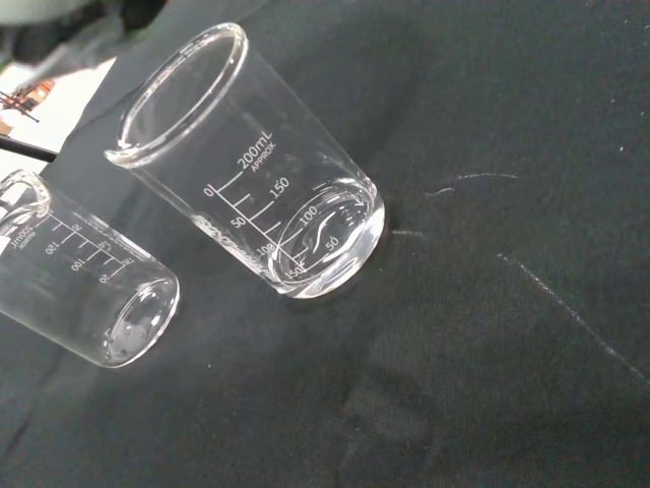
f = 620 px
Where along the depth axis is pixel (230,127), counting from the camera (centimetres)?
20.9 centimetres.

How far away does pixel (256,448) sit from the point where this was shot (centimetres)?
23.1 centimetres.

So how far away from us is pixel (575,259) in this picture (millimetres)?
193 millimetres.

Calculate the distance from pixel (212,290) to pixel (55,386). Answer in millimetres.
123 millimetres.

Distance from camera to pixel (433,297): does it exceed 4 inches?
Yes.

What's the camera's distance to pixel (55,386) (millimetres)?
362 millimetres.

